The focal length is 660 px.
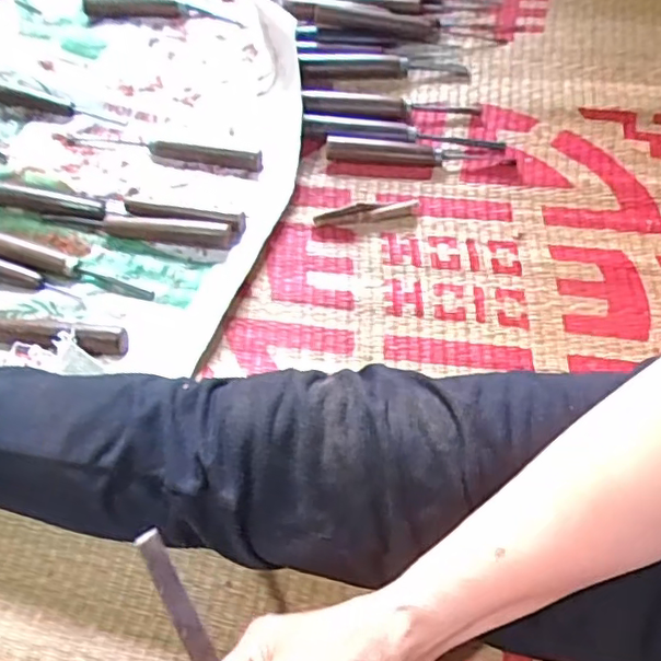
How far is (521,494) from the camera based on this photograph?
34.1cm

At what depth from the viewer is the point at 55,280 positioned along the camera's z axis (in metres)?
0.540

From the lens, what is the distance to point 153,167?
1.930ft

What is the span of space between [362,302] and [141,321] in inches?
7.02

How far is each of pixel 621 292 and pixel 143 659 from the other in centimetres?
43.8

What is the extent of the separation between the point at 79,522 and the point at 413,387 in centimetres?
23.5

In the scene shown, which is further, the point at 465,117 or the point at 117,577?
the point at 465,117

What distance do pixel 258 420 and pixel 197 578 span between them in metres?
0.149

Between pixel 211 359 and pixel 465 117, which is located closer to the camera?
pixel 211 359

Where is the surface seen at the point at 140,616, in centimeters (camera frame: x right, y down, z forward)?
(-12.5, 18.9, 43.5)

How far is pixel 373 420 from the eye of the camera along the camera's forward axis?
36.8cm

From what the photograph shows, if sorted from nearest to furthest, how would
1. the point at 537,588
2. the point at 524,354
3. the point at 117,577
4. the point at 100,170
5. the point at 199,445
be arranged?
1. the point at 537,588
2. the point at 199,445
3. the point at 117,577
4. the point at 524,354
5. the point at 100,170

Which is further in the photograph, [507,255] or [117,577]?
[507,255]

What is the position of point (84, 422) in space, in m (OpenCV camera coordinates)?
(-0.153, 0.057, 0.410)

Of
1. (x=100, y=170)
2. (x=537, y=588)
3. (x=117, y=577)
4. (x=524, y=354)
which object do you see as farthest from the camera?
(x=100, y=170)

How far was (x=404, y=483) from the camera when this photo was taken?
1.189ft

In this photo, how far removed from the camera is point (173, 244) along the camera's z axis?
0.553 metres

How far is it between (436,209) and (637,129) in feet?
0.665

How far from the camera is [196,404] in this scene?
1.343ft

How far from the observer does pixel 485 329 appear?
522mm

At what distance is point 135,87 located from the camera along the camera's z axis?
24.90 inches

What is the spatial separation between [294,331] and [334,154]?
0.173 meters

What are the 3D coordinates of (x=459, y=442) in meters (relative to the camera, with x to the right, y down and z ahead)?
(0.071, 0.062, 0.364)
